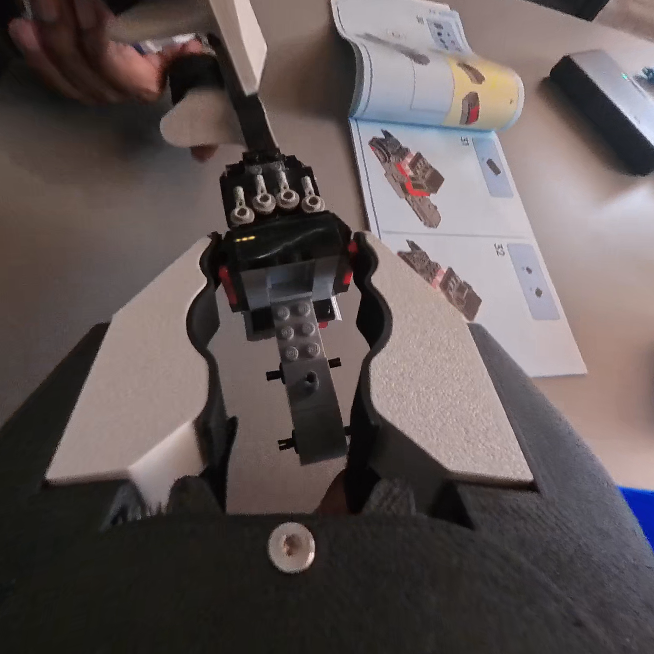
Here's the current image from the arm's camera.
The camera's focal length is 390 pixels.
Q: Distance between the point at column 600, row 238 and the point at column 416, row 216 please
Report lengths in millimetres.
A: Around 151 millimetres, point to point.
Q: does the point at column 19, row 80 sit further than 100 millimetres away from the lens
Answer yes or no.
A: yes
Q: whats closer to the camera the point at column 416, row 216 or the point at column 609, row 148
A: The point at column 416, row 216 is closest.
